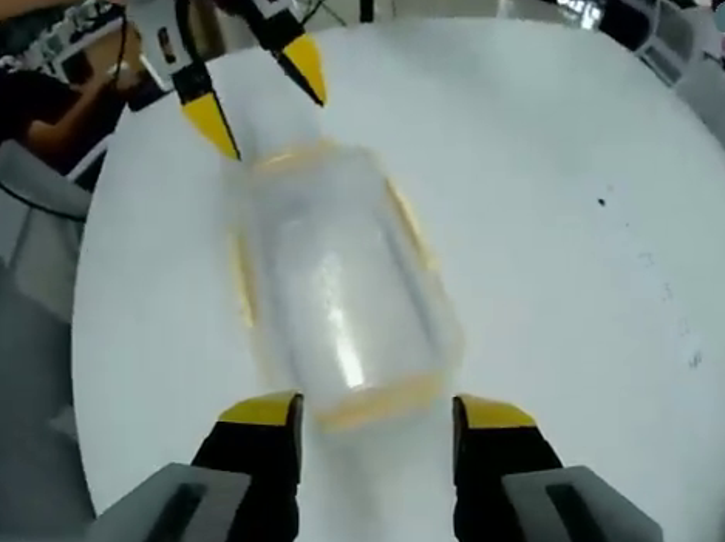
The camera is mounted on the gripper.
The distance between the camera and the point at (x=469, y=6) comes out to 226 centimeters.
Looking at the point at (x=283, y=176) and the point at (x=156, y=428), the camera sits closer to the point at (x=156, y=428).
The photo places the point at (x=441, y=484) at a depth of 18 centimeters.
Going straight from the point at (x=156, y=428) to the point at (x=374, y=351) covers 19 centimeters.
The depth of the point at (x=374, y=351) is 23 centimeters.
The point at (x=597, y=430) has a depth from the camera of 19 centimeters.
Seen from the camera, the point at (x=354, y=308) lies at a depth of 24 centimeters.
